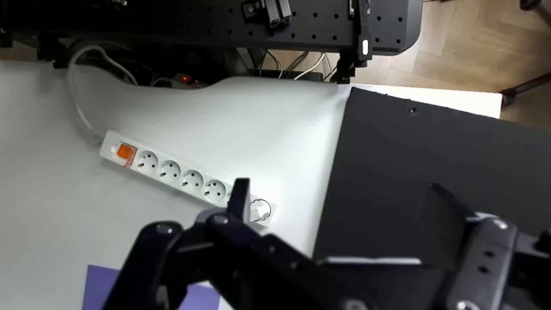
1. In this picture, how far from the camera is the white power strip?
Its depth is about 552 mm.
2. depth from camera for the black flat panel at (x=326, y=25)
That's 470 mm.
